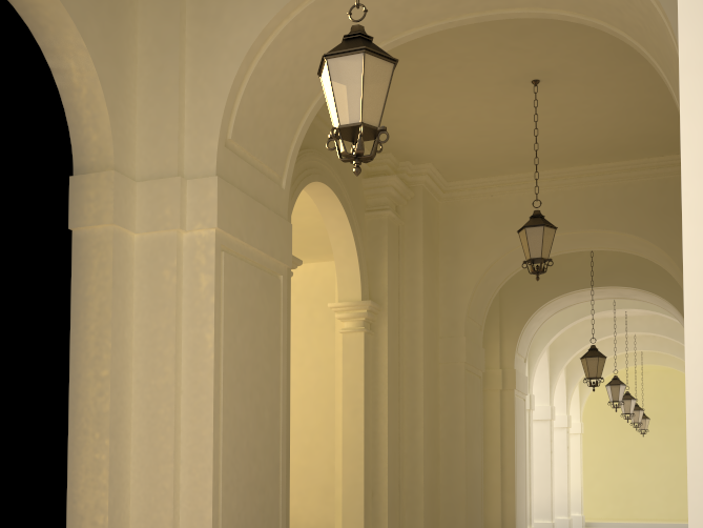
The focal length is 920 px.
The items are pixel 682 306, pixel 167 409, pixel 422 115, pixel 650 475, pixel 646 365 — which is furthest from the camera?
pixel 650 475

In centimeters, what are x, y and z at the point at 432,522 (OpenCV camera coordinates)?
(131, 413, 1442)

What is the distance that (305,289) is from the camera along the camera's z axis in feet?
71.2

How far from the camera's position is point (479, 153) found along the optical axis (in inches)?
577

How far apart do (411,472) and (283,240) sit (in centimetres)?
664

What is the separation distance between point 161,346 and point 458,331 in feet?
28.6

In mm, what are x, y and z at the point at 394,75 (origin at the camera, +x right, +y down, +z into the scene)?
(532, -2294, 12061)

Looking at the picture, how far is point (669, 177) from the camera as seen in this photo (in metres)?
14.9

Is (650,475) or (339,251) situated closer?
(339,251)

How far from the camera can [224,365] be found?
753cm

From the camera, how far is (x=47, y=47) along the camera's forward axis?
7555 mm

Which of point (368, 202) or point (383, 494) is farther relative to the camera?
point (368, 202)

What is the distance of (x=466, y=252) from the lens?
15788mm

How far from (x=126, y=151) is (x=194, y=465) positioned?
2.63 meters

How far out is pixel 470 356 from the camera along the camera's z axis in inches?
616

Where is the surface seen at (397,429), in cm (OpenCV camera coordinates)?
(72, 256, 1418)

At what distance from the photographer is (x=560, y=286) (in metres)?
19.6

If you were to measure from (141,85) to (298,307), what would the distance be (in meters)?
13.8

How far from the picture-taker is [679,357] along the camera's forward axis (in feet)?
101

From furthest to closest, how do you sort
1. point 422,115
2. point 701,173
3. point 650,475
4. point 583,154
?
point 650,475 > point 583,154 > point 422,115 > point 701,173

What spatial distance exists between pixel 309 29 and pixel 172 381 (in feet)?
10.5

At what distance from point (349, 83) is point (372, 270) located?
8.96 m

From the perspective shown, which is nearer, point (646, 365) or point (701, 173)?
point (701, 173)
